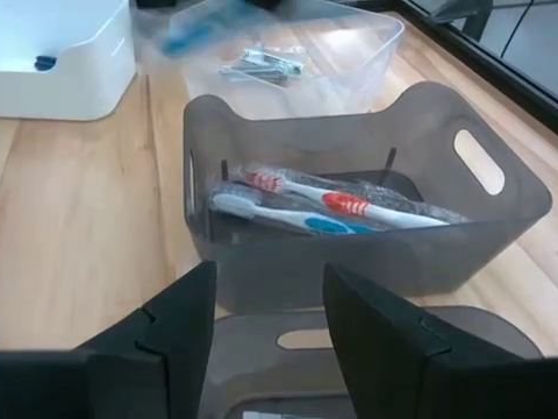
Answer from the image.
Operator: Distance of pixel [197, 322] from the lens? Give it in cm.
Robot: Approximately 7.8 centimetres.
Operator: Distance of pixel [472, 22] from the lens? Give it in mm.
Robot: Depth: 548 millimetres.
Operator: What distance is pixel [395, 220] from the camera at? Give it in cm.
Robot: It's 24.4 centimetres away.
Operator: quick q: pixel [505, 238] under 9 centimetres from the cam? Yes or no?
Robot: No
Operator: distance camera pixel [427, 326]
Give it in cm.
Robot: 7.0 centimetres from the camera.
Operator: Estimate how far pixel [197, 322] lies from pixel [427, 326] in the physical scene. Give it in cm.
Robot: Around 4.4 centimetres.
